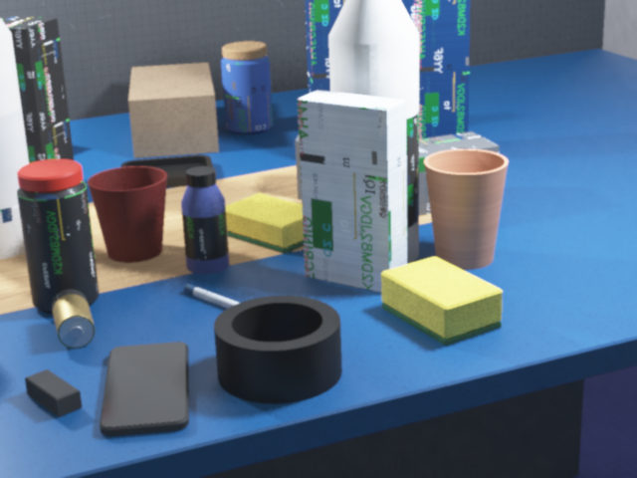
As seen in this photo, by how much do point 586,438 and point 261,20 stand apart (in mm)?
1304

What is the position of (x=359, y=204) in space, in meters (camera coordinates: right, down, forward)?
(0.040, -0.033, 1.083)

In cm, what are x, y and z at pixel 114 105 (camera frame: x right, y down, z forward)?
(-31.9, -20.9, 177.2)

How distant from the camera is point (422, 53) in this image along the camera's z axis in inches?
57.06

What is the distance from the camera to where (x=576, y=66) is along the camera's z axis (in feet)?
6.442

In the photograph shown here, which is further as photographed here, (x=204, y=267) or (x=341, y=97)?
(x=204, y=267)

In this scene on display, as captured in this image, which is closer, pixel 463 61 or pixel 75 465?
pixel 75 465

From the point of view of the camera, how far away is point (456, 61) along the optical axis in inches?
57.41

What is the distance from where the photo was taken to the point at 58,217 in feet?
3.420

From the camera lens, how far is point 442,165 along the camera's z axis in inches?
46.14

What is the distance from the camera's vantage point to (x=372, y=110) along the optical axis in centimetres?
104.0

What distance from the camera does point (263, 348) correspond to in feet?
2.943

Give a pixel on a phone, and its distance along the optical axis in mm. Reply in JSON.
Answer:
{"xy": [146, 389], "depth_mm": 922}

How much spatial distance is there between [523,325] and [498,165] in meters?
0.199

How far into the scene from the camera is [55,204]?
1.038m

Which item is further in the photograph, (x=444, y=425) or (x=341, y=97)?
(x=444, y=425)

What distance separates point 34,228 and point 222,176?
0.442m

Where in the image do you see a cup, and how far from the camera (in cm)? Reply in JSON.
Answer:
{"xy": [465, 204], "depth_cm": 111.5}

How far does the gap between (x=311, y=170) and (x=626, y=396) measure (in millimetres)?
1859
